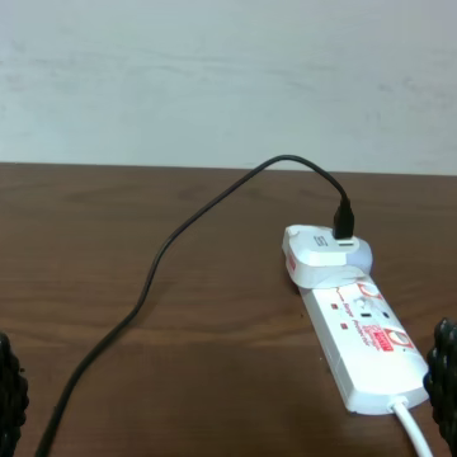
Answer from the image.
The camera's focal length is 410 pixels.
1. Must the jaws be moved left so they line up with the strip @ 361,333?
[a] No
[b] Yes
[a] No
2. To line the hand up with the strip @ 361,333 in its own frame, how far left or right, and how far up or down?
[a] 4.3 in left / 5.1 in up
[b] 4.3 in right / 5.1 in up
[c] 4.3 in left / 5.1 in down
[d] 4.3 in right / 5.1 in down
[d] 4.3 in right / 5.1 in down
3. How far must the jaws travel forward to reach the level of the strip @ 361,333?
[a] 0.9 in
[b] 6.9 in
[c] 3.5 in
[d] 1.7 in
[b] 6.9 in
